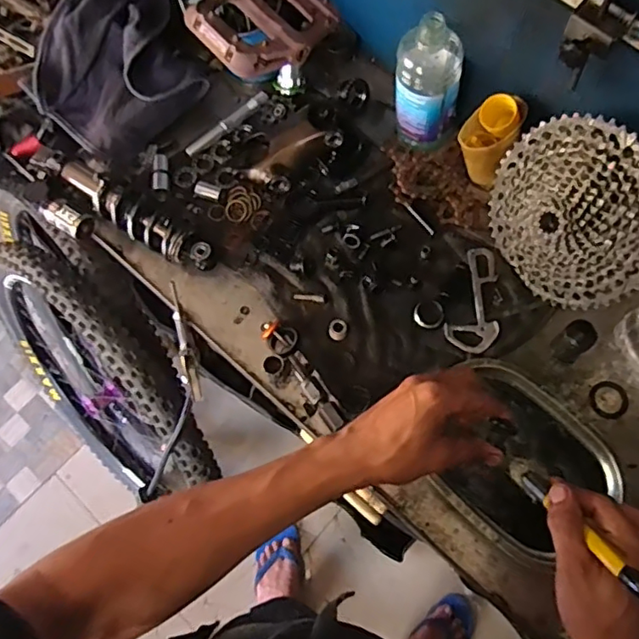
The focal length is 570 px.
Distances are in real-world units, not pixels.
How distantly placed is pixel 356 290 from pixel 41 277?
0.574 metres

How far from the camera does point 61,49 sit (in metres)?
0.725

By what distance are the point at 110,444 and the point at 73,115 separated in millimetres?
864

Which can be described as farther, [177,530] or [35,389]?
[35,389]

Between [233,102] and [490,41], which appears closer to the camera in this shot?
[490,41]

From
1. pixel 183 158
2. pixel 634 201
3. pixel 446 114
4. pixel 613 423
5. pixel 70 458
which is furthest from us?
pixel 70 458

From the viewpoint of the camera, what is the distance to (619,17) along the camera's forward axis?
442mm

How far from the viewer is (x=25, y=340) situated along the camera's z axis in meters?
1.351

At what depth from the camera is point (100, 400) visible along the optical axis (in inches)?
46.52

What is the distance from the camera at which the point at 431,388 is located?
17.49 inches

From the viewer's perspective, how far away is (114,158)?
721 millimetres

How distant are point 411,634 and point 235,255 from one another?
1001 mm

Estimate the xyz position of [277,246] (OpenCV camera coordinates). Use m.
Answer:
(-0.049, -0.087, 0.683)

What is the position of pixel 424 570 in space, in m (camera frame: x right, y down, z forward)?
(0.242, 0.572, 1.279)

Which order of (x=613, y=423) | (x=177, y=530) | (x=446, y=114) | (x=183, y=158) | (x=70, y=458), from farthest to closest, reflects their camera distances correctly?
(x=70, y=458) → (x=183, y=158) → (x=446, y=114) → (x=613, y=423) → (x=177, y=530)

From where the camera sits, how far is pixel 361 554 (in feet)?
4.312

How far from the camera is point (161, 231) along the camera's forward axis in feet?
2.175

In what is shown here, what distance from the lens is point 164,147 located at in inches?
29.39

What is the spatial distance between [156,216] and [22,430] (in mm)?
1090

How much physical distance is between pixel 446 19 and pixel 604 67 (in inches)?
6.94

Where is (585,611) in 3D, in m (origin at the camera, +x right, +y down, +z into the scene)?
(0.195, 0.213, 0.399)

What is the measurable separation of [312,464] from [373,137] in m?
0.449

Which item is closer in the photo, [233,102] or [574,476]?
[574,476]
